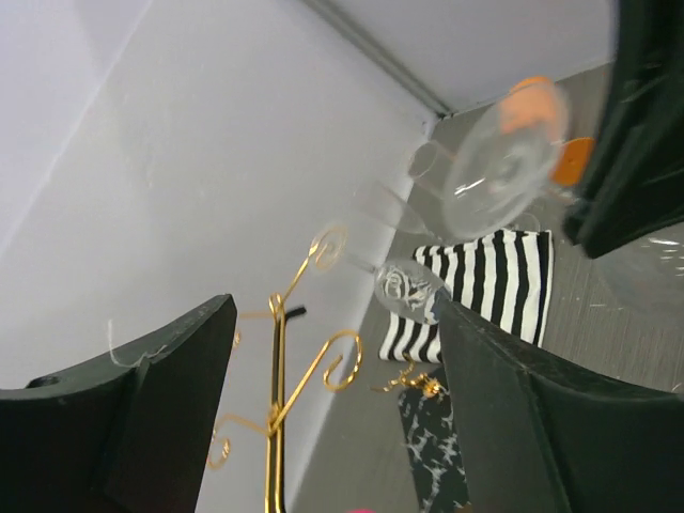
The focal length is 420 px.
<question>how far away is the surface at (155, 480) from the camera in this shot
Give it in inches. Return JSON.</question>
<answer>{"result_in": 3.4}</answer>
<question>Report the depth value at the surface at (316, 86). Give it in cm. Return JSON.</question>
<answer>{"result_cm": 81.1}</answer>
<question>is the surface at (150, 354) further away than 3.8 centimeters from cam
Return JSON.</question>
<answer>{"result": true}</answer>
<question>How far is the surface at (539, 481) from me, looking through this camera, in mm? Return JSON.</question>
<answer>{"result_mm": 75}</answer>
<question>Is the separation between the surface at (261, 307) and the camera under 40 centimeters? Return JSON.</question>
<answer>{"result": false}</answer>
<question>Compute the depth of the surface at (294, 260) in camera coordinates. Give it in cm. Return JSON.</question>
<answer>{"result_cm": 79.4}</answer>
